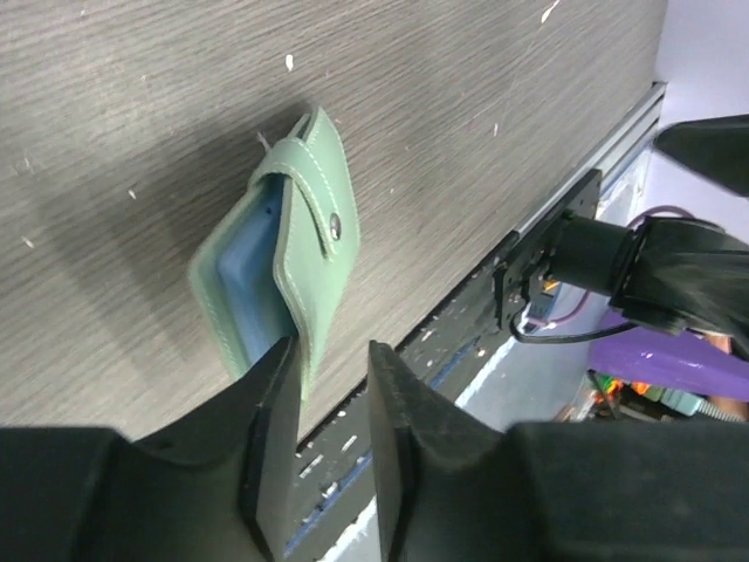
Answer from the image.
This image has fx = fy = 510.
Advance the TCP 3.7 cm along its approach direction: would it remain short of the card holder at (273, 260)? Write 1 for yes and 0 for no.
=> 0
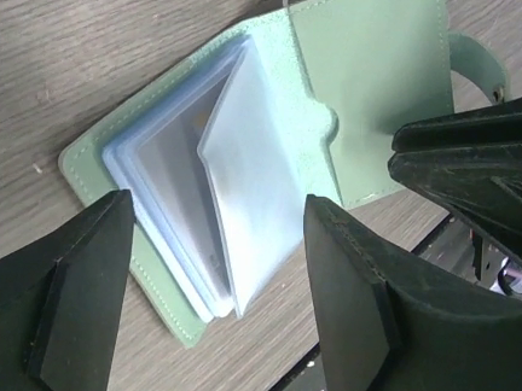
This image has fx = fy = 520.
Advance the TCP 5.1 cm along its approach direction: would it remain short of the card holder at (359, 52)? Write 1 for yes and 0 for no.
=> 1
